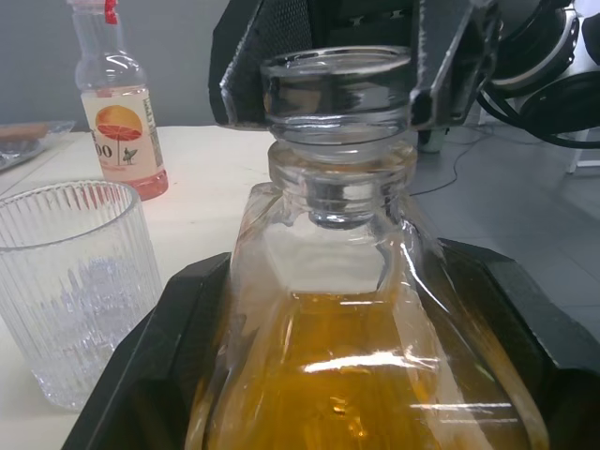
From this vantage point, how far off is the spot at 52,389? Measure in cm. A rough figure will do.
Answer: The spot at 52,389 sits about 17 cm away.
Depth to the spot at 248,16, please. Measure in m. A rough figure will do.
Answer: The spot at 248,16 sits about 0.07 m away.
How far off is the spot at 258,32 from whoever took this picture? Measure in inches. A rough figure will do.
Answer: Close to 3 in.
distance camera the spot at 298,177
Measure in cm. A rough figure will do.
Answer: It's roughly 7 cm from the lens.
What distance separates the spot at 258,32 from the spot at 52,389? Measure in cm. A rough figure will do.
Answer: The distance is about 19 cm.
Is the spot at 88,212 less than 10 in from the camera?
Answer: yes
